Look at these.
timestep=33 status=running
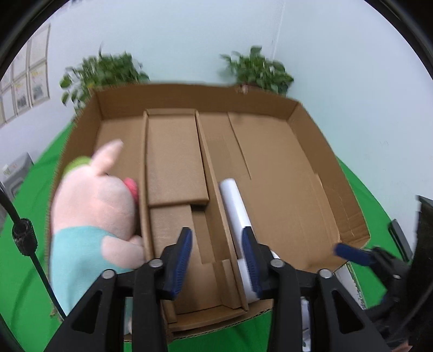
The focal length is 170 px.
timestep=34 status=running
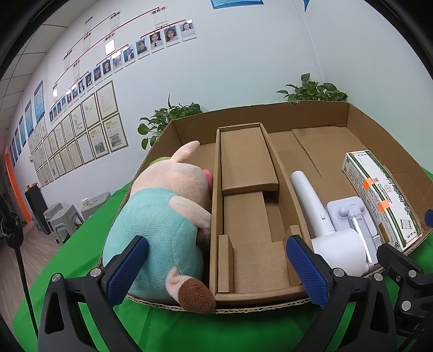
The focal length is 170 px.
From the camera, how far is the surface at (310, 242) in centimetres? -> The surface at (310, 242) sits about 11.1 centimetres away.
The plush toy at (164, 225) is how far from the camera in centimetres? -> The plush toy at (164, 225) sits about 11.7 centimetres away.
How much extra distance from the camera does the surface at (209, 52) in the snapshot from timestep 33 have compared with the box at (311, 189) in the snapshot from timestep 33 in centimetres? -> by 50.0 centimetres
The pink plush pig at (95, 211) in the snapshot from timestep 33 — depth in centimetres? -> 10.9 centimetres from the camera.
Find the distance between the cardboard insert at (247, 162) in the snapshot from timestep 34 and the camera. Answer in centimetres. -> It's about 22.2 centimetres away.
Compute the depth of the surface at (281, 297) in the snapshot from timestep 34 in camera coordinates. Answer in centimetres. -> It's about 8.8 centimetres away.
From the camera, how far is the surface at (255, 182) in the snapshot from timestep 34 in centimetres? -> Around 19.9 centimetres.
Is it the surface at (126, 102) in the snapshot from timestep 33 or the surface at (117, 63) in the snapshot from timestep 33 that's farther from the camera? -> the surface at (117, 63) in the snapshot from timestep 33
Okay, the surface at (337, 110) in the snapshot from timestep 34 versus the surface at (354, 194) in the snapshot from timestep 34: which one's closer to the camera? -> Pretty sure it's the surface at (354, 194) in the snapshot from timestep 34.
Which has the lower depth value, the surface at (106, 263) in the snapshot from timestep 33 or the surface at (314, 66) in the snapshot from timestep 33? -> The surface at (106, 263) in the snapshot from timestep 33 is closer to the camera.
